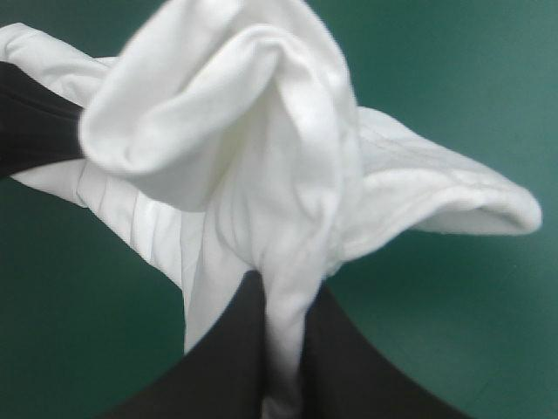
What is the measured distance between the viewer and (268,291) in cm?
10.0

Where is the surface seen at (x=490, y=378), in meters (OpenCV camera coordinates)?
(0.116, 0.103, 0.237)

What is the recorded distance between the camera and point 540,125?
0.791 ft

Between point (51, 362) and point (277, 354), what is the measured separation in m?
0.37

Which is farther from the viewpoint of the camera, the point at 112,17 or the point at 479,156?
the point at 112,17

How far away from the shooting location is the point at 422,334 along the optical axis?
256mm

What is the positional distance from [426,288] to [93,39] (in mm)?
370

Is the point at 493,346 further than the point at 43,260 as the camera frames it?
No

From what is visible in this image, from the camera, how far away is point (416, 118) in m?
0.27

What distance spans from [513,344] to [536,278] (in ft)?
0.12

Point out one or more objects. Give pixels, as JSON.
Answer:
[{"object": "T-shirt", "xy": [236, 131]}]

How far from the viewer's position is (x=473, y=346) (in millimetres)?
243

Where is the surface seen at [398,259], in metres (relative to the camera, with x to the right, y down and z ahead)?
(0.075, 0.043, 0.267)

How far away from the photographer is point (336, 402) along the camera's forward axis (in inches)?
2.47

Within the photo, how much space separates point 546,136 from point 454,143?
46mm

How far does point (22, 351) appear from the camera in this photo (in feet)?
1.32

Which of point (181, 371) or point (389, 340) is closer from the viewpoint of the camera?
point (181, 371)

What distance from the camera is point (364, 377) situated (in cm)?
7.1
